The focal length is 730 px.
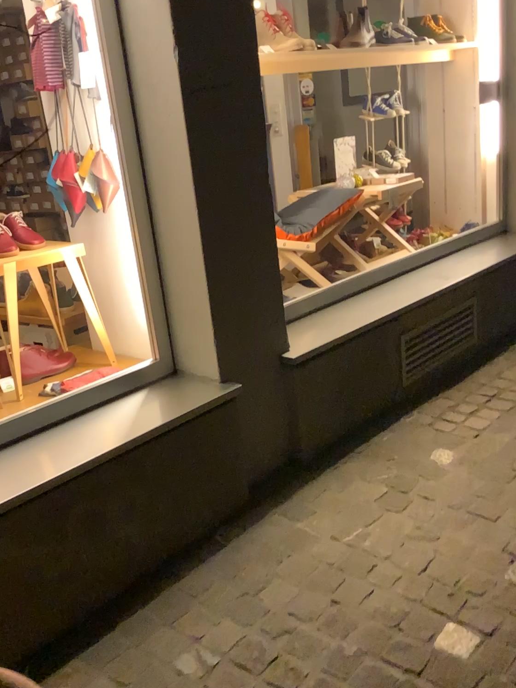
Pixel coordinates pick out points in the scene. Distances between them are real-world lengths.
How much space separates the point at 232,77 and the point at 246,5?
0.23 metres

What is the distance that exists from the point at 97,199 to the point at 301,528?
133 centimetres

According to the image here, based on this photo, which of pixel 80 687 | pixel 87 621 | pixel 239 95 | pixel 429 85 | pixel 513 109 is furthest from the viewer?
pixel 429 85

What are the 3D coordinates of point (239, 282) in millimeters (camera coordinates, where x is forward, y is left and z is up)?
(2419, 61, 202)

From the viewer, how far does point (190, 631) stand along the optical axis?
6.33ft

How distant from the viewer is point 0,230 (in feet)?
8.44

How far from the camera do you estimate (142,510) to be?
2142 mm

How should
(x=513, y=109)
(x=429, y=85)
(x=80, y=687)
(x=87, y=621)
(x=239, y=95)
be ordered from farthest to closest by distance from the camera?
(x=429, y=85)
(x=513, y=109)
(x=239, y=95)
(x=87, y=621)
(x=80, y=687)

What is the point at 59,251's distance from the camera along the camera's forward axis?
2592 millimetres

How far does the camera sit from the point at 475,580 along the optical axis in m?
2.01

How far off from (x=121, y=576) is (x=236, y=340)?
830 mm

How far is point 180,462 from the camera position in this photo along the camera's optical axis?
2245mm

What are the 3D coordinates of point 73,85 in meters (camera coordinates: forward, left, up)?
(2.41, 0.60, 0.85)

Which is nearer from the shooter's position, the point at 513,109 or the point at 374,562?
the point at 374,562

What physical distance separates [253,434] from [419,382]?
3.27 feet

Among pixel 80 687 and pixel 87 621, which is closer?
pixel 80 687

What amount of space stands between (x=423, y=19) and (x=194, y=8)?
7.54 ft

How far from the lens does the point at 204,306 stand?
7.69 ft

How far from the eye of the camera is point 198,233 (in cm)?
226

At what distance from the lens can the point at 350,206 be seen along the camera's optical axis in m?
3.51

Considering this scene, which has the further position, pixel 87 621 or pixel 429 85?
pixel 429 85

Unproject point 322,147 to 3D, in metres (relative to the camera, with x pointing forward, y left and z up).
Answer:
(4.68, -0.41, 1.24)

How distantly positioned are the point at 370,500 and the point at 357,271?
4.29ft
